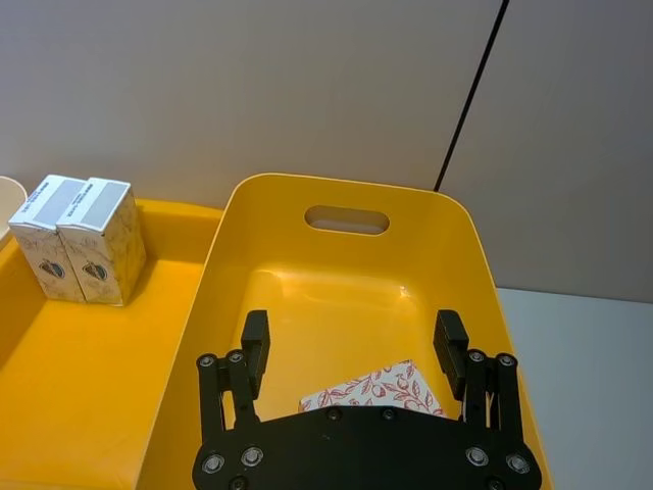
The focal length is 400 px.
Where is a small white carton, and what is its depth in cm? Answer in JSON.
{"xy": [98, 227], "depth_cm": 30.1}
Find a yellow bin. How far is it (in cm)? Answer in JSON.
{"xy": [352, 293], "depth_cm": 41.6}
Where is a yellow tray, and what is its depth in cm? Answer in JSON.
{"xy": [85, 368], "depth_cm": 33.0}
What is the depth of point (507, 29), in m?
0.26
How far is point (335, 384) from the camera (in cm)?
35.0
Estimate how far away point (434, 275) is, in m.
0.39
